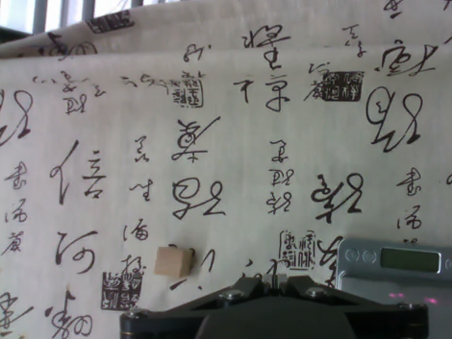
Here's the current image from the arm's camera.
> teleop here, will the block fit between the pads at 1 cm open?
no
> The scale is how far from the camera?
about 31.4 cm
